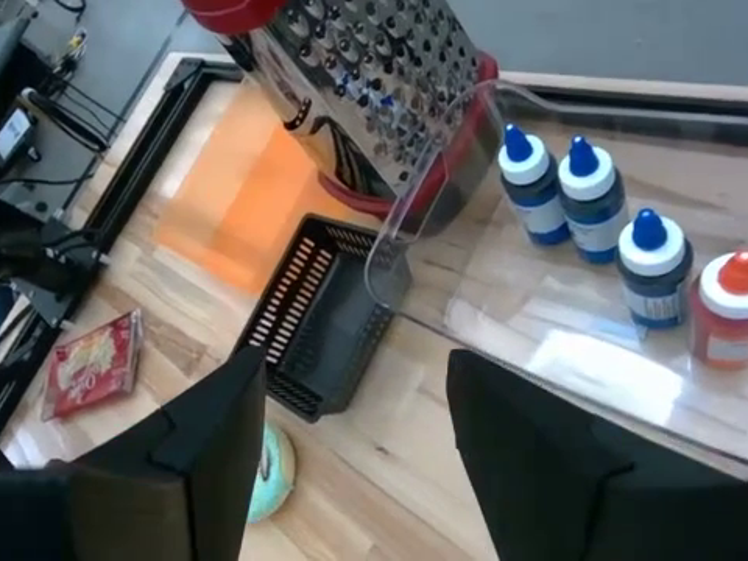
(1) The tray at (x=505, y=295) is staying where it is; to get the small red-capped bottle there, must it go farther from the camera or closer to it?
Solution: farther
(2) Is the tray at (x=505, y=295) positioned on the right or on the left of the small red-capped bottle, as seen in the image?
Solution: left
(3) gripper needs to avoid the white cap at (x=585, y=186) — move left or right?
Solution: left
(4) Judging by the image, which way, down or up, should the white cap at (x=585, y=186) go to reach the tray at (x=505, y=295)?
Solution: down
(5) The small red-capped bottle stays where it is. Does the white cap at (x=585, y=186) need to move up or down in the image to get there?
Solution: down
